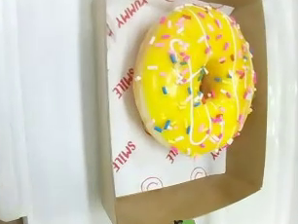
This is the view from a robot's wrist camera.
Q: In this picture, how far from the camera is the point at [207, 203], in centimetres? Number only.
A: 22.7
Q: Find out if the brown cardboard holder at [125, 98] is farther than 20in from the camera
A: no
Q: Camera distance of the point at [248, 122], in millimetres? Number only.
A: 255
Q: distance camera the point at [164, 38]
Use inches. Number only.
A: 7.4
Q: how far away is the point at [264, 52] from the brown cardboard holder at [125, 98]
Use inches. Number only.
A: 4.3
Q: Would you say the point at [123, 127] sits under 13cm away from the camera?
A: no
